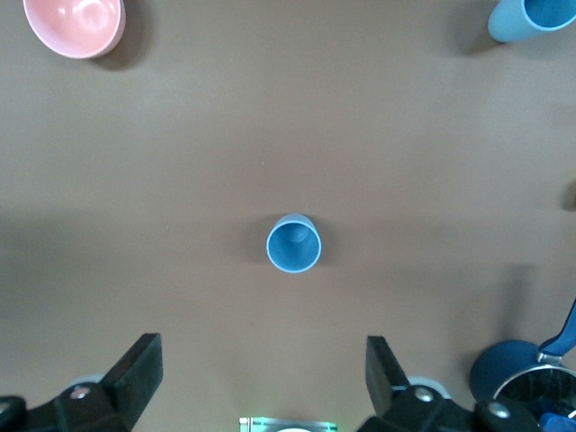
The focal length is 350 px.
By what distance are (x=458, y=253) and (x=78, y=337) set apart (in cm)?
72.3

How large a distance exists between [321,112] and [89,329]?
588 millimetres

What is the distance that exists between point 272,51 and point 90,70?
0.291m

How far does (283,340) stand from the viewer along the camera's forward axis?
2.141ft

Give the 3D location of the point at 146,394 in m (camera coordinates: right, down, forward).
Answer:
(-0.056, 0.069, 0.134)

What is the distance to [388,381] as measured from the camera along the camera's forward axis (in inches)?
4.51

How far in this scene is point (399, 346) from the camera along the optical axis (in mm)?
648

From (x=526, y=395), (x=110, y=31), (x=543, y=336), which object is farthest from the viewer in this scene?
(x=543, y=336)

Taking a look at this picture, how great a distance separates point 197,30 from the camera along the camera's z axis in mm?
530

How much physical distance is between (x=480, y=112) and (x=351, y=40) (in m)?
0.232

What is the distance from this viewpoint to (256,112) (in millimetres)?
557

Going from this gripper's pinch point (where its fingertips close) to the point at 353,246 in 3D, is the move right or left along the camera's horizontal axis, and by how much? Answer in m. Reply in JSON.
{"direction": "right", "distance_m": 0.120}

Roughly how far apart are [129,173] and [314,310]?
1.325 ft

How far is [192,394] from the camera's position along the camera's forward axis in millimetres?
687

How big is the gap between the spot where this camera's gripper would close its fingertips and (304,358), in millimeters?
540

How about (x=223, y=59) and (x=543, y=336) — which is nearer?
(x=223, y=59)

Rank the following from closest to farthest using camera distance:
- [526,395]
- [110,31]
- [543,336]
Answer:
[110,31]
[526,395]
[543,336]

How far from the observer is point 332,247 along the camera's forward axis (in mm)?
606

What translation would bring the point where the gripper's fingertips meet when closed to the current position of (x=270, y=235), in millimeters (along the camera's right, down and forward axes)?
(-17, -34, 329)

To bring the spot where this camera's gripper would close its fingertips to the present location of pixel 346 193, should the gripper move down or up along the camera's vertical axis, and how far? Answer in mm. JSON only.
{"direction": "up", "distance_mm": 99}

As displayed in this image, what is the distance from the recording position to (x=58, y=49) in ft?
1.620

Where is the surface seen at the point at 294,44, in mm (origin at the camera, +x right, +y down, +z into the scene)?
(7, -265, 531)

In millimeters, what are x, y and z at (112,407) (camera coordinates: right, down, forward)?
(-55, 58, 106)

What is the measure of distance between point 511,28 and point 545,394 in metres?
0.574

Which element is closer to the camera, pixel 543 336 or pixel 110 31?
pixel 110 31

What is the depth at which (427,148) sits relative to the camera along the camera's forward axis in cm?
56.2
